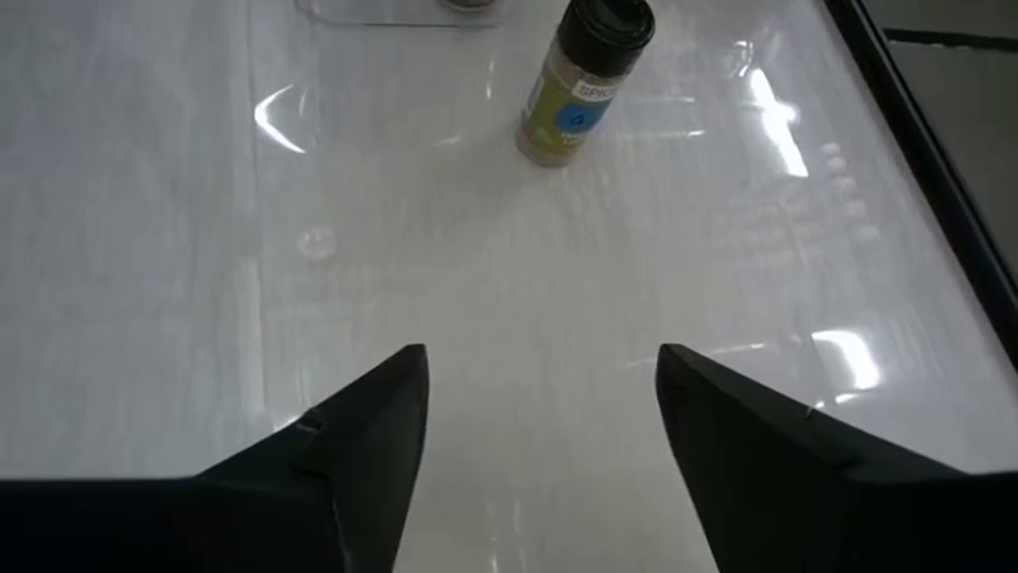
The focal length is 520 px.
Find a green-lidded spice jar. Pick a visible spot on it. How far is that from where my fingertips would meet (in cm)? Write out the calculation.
Where the fingertips would meet: pixel (557, 375), depth ≈ 10.9 cm
Green-lidded spice jar: pixel (606, 29), depth ≈ 24.6 cm
Forward = object depth - fingertip depth = 24.6 - 10.9 = 13.7 cm
Right of the fingertips ≈ 3.7 cm
Down from the fingertips ≈ -14.1 cm
Distance = √(forward² + right² + down²) = √(13.7² + 3.7² + (-14.1)²) = 20.0 cm
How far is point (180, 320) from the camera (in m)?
0.254
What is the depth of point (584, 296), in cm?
31.4
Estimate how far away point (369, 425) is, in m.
0.071
